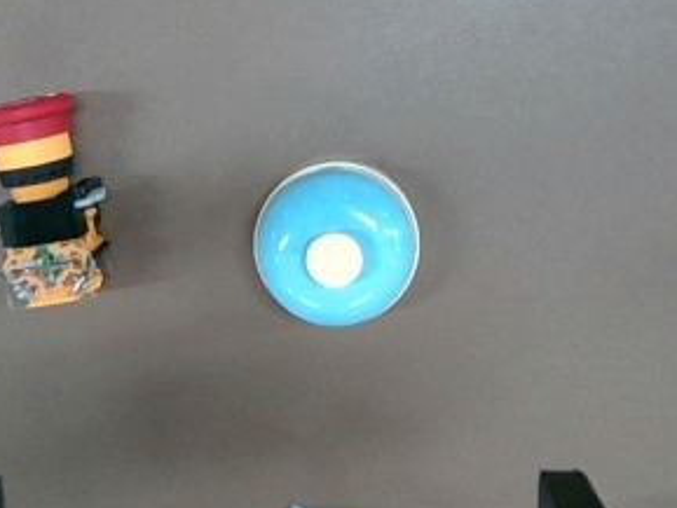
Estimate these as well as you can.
Guess how far the point at x=345, y=31 is from the lens.
[1] 5.8 inches
[2] 8.9 inches
[3] 20.6 inches
[4] 13.5 inches
Answer: [4] 13.5 inches
Distance of the blue bell near x=336, y=242 from the lens?
[1] 27.3 inches
[2] 18.5 inches
[3] 12.6 inches
[4] 40.1 inches
Answer: [3] 12.6 inches
5.5 inches — is the point at x=322, y=83 closer than that to the camera?
[1] Yes
[2] No
Answer: [2] No
What depth would a depth sensor at the camera report for the point at x=420, y=445?
[1] 25.3 inches
[2] 14.8 inches
[3] 43.4 inches
Answer: [2] 14.8 inches
What distance separates the point at x=45, y=478 from the camera?
[1] 25.8 inches
[2] 15.0 inches
Answer: [2] 15.0 inches
How far is the blue bell near x=336, y=242 away from the point at x=45, y=478?
[1] 6.5 inches
[2] 3.5 inches
[3] 12.2 inches
Answer: [1] 6.5 inches
